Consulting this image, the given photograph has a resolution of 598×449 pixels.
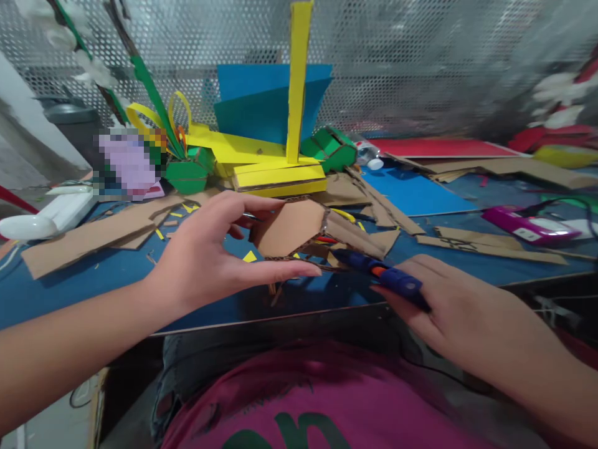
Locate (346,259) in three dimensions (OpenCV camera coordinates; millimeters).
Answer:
(54, 57, 259)

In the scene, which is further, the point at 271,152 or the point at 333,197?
the point at 271,152

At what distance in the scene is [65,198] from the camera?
29.4cm

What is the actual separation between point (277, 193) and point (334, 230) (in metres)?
0.248

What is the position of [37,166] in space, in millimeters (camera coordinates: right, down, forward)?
(-2193, -665, 1233)

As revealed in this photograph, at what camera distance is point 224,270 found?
5.47 inches

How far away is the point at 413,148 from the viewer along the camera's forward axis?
691 mm

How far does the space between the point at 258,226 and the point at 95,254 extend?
0.911 feet

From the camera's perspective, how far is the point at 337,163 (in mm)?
545

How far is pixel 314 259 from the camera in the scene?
30.5 cm

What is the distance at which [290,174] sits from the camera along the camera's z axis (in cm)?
38.0

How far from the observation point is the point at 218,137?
474 millimetres

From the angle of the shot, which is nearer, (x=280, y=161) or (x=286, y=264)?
(x=286, y=264)

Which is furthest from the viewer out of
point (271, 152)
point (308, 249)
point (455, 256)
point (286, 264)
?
point (271, 152)

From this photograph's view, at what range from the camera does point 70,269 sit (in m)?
0.213

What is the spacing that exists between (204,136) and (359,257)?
1.617 ft

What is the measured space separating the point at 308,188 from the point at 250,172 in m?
0.118

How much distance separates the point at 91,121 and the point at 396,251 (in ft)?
2.177

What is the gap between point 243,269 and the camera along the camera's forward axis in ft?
0.473

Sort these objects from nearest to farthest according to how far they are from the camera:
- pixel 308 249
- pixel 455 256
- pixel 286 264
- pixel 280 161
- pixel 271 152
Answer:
1. pixel 286 264
2. pixel 308 249
3. pixel 455 256
4. pixel 280 161
5. pixel 271 152

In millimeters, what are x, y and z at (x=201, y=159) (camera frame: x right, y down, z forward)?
(-195, -175, 371)

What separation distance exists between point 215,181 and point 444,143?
72.6 cm

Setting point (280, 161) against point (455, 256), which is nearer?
point (455, 256)
